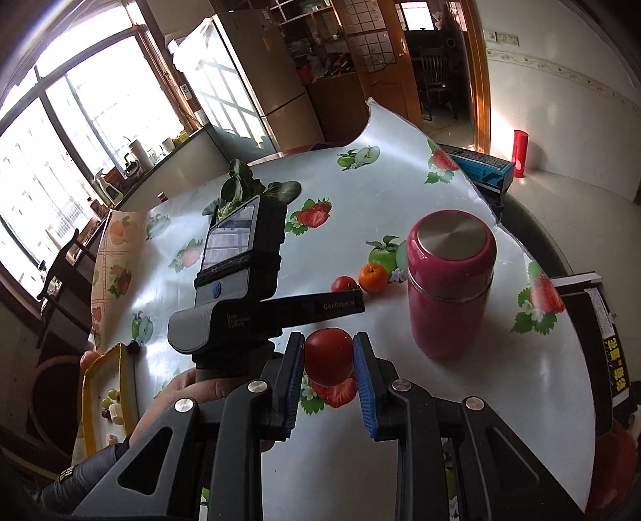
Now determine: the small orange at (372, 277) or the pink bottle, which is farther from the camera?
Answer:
small orange
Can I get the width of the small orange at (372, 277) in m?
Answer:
0.035
